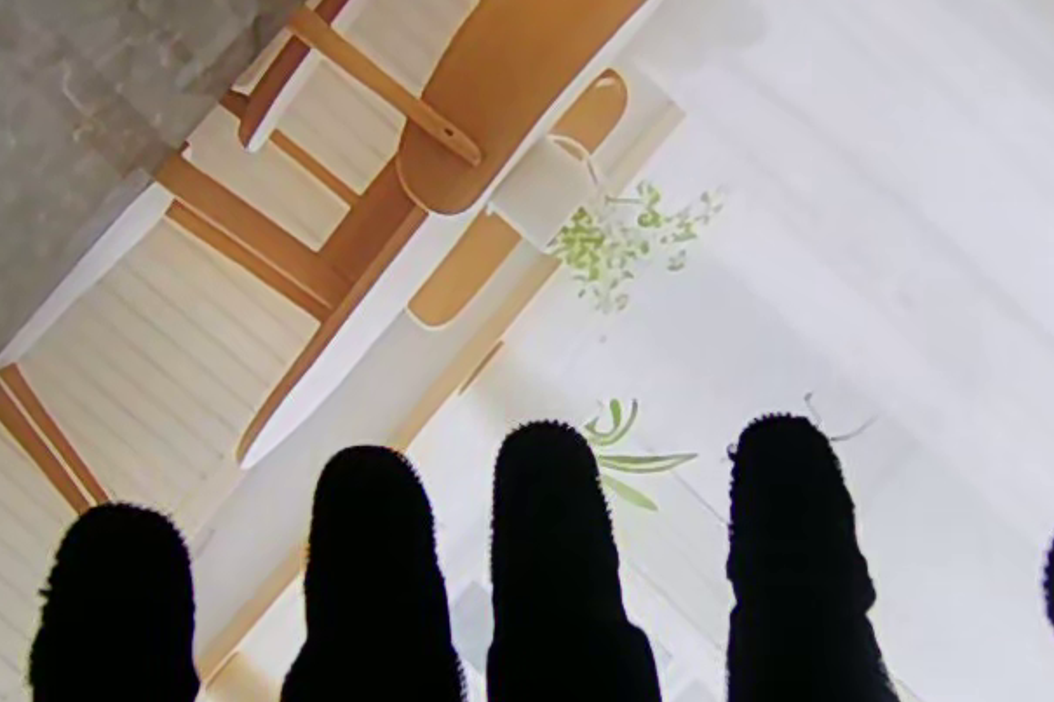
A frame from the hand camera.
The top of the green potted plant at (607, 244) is 0.201 m above the table.
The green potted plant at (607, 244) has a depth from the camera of 0.439 m.
